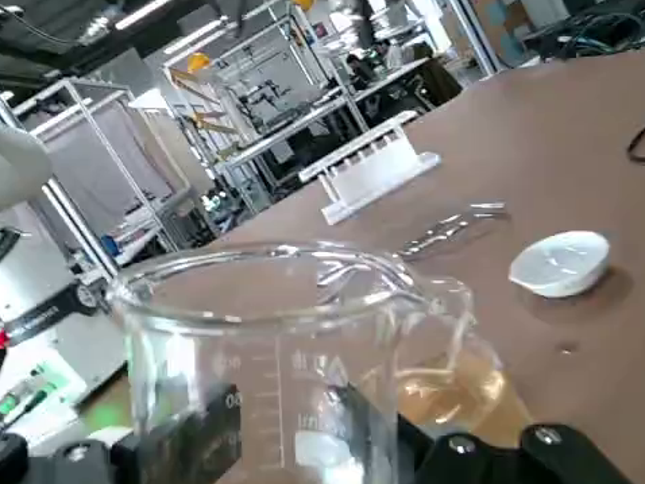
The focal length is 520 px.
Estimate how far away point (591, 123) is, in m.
0.654
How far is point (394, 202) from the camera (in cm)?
81.1
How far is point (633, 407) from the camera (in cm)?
25.8
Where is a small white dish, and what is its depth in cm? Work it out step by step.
Location: (564, 264)
Endpoints: (512, 264), (606, 264)
Size in the image = 606 − 512 = 94 px
Physical size ≈ 6.5 cm
Distance = focal length × physical size / size in the image = 520 × 6.5 / 94 = 36.0 cm
